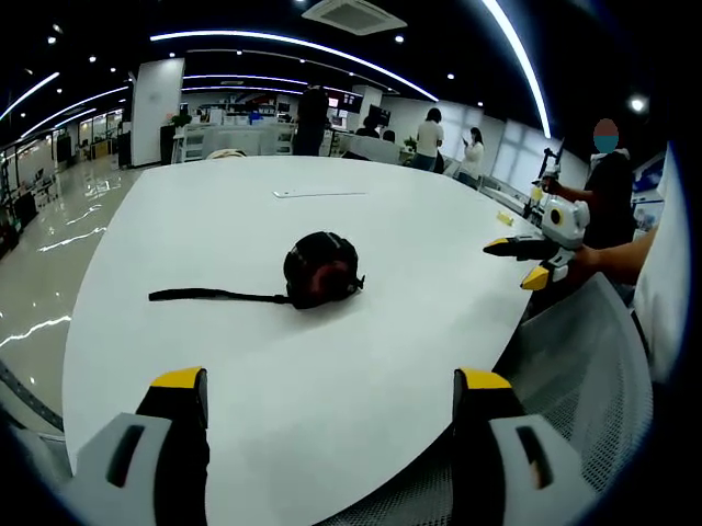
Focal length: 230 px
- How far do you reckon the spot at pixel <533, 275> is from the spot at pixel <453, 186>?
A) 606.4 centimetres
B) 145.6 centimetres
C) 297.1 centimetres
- B
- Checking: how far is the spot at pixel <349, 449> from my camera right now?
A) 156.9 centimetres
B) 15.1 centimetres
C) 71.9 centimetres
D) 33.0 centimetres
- B
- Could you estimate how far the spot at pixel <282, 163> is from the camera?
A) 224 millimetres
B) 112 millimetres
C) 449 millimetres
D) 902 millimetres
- D
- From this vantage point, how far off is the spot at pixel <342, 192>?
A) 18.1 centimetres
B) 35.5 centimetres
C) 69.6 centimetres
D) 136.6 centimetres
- C
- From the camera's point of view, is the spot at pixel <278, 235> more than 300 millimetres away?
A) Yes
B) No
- A
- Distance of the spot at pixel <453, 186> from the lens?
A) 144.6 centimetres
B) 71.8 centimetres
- A
